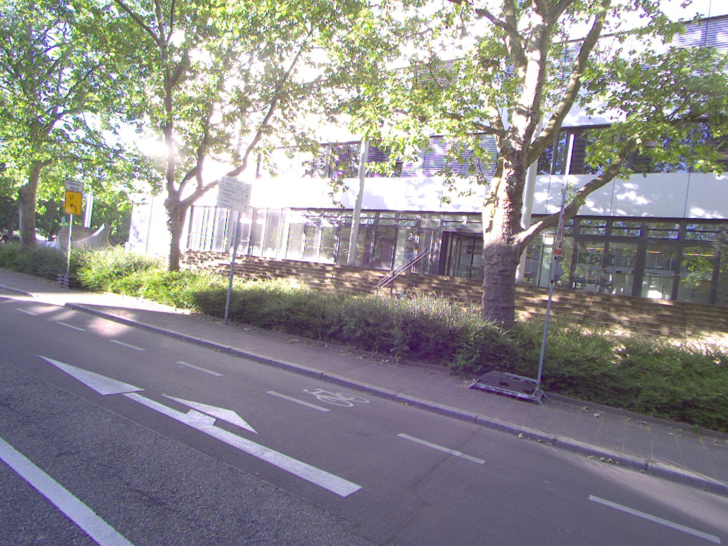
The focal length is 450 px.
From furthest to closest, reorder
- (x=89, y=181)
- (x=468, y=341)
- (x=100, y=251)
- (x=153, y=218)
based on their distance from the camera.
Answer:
(x=153, y=218) > (x=89, y=181) > (x=100, y=251) > (x=468, y=341)

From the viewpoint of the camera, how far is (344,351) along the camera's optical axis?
31.2 feet

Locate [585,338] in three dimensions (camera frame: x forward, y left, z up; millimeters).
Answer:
(8892, -4382, -1250)

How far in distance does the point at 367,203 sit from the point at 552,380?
18.3 m

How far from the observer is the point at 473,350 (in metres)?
8.15

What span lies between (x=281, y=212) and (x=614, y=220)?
76.0ft

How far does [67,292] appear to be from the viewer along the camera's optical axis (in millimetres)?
14182

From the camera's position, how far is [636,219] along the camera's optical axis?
60.4 feet

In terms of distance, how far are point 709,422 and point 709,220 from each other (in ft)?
46.1

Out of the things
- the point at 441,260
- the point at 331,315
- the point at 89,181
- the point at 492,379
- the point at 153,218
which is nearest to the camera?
the point at 492,379

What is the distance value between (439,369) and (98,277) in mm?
11935

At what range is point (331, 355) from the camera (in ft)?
29.9

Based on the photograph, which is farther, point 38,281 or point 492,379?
point 38,281

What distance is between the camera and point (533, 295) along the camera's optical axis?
50.7 feet

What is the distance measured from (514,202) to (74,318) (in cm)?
988

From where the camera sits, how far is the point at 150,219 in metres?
28.7

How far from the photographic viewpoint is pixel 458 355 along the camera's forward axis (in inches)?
330

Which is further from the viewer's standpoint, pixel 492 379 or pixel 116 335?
pixel 116 335

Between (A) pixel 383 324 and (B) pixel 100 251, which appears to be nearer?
(A) pixel 383 324

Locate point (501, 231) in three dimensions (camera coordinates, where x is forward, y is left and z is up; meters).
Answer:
(8.69, -2.65, 0.77)

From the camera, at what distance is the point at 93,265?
14.9m

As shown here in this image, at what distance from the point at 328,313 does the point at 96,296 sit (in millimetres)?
8253

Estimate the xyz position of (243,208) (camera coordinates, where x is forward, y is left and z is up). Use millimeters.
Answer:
(11349, 3043, 1565)
